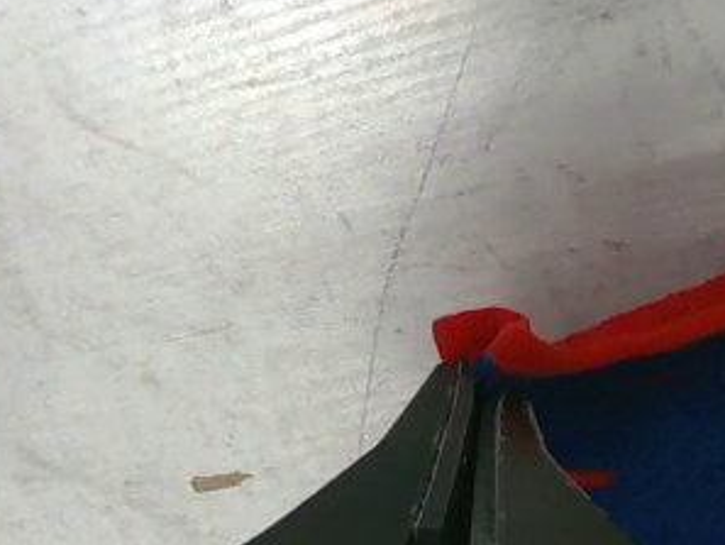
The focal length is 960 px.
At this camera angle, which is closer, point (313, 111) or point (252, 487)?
point (313, 111)

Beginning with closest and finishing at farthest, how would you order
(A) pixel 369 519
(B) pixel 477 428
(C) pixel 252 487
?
(A) pixel 369 519, (B) pixel 477 428, (C) pixel 252 487

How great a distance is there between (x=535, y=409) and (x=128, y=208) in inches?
3.23

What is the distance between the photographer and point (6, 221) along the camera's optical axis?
0.187 metres

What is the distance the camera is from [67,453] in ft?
0.654

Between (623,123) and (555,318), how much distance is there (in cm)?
3.7

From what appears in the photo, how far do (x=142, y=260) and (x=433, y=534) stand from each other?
113 mm

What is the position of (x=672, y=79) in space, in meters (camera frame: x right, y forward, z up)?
(0.052, 0.157, 0.033)

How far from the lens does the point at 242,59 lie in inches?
6.70

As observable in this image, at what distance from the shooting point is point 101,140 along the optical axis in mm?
179

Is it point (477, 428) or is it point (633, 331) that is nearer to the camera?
point (477, 428)

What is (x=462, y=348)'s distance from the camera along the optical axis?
14.6 centimetres

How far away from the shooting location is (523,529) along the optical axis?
0.084 metres

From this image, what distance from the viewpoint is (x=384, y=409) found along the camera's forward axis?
18.4cm

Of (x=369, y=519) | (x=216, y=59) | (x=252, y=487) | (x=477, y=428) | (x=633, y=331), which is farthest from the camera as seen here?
(x=252, y=487)

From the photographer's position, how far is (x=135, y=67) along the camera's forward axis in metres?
0.174

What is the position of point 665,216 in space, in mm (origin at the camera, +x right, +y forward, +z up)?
(53, 163, 10)

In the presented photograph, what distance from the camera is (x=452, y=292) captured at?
0.175 meters

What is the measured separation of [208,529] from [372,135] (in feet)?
0.286

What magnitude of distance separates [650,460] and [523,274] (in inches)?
1.56

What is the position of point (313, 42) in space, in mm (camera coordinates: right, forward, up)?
(-8, 167, 39)

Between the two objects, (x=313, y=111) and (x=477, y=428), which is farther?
(x=313, y=111)

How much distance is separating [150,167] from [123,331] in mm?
32
